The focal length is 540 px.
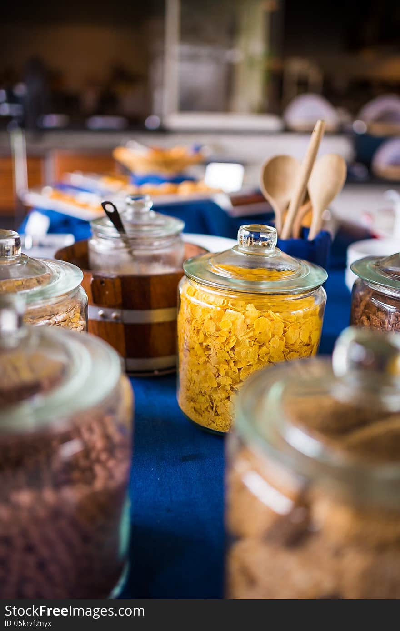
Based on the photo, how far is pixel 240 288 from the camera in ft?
2.03

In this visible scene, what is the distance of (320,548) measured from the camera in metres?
0.33

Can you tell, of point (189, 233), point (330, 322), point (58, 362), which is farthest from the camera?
point (189, 233)

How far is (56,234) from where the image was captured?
58.1 inches

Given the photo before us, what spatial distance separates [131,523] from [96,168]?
354 centimetres

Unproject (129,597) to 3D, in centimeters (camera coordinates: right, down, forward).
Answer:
(-6, 24, 46)

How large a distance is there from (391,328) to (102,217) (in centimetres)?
52

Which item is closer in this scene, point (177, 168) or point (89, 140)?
point (177, 168)

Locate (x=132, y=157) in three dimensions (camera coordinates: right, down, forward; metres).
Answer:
(-0.31, -0.72, 2.50)

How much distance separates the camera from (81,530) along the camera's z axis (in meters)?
0.40

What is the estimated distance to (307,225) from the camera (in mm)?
1000

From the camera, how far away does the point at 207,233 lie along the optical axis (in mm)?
1658

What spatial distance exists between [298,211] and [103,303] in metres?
0.35

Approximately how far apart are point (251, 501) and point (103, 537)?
0.43 ft

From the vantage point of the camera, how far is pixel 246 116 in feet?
15.4

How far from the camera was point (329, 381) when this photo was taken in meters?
0.38

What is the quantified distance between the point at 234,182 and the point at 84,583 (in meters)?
2.43

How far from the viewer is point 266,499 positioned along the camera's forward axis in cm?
35

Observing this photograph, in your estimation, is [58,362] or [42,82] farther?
[42,82]

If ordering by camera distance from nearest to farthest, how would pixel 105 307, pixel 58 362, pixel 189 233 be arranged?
pixel 58 362
pixel 105 307
pixel 189 233

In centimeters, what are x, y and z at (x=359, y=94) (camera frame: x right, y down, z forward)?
(193, -266, 655)

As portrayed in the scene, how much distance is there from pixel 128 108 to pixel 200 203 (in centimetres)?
534

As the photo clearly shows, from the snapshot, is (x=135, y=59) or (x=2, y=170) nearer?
(x=2, y=170)
